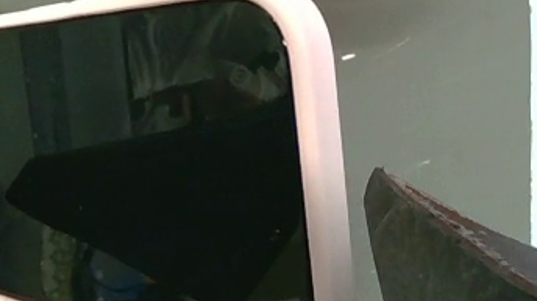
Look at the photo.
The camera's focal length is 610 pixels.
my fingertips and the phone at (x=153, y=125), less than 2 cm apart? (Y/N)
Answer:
N.
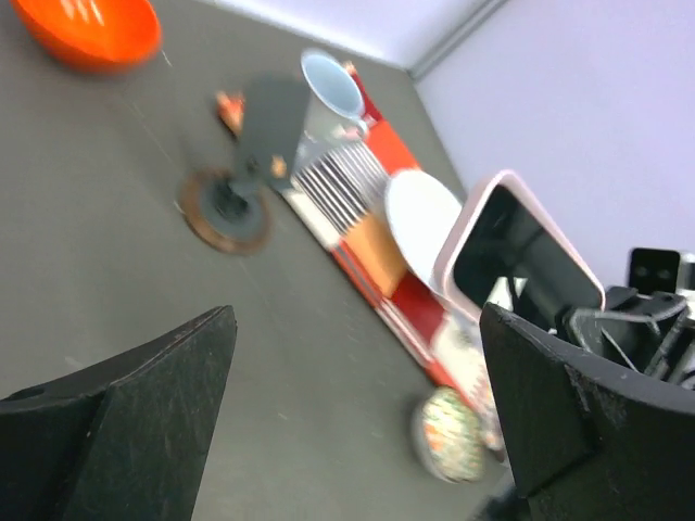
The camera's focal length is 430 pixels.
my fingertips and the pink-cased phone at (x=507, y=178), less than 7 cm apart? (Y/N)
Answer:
N.
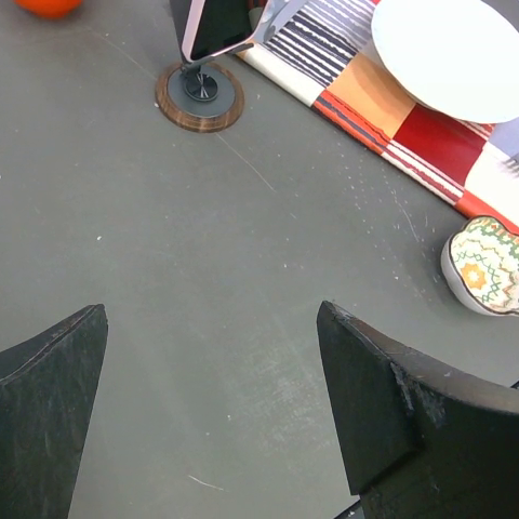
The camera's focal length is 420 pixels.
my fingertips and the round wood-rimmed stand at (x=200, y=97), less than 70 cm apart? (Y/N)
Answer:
Y.
